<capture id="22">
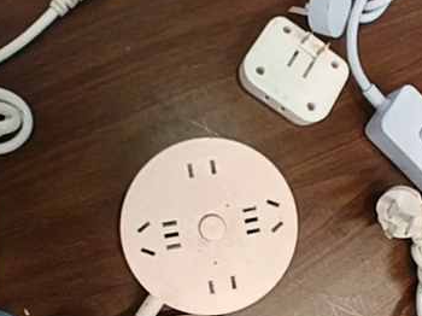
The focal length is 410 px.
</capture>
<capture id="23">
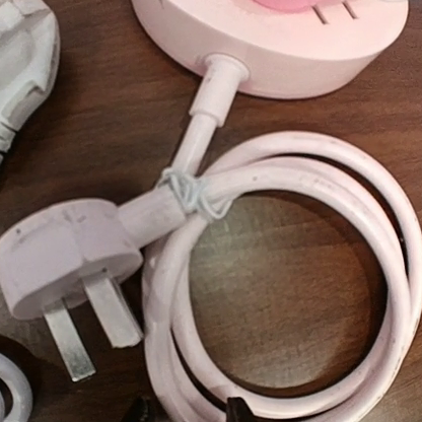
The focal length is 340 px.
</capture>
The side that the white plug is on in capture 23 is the left.
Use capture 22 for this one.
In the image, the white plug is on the right.
